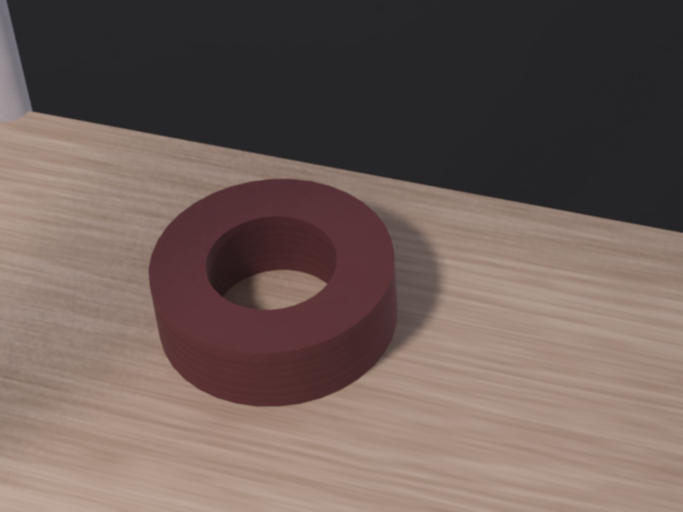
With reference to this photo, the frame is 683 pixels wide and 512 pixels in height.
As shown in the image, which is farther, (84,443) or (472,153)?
(472,153)

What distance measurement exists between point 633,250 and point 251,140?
1.769ft

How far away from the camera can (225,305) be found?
42.9cm

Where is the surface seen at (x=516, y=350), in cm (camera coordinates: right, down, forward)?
(4.3, 2.3, 43.8)

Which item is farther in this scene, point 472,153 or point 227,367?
point 472,153

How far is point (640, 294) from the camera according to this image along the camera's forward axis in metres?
0.449

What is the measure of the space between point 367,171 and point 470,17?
0.142 metres

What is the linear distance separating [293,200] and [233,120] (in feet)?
1.792

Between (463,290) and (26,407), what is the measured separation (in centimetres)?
11.2

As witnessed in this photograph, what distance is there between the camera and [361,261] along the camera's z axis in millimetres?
436

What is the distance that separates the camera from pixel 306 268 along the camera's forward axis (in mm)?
460

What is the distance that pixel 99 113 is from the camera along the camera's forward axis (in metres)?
1.005

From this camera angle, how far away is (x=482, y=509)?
40.5 centimetres

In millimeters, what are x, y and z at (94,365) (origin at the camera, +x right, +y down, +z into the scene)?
(-61, 27, 443)

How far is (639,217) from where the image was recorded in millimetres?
921

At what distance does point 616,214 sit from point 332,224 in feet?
1.634

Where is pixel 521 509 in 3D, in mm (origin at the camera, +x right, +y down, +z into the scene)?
(40, 57, 404)

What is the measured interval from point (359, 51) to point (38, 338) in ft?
1.974

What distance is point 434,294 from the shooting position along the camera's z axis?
0.453 meters

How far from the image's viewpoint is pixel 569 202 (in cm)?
93.2

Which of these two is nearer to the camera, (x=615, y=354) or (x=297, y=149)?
(x=615, y=354)
